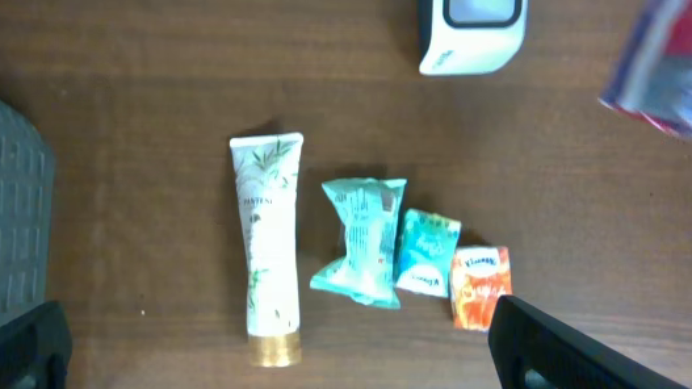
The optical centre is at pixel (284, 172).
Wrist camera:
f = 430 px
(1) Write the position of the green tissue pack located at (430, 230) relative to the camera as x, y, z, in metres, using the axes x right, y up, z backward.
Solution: (0.139, -0.056, -0.404)
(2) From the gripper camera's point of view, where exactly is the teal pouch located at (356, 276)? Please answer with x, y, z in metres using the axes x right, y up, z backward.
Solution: (0.065, -0.094, -0.384)
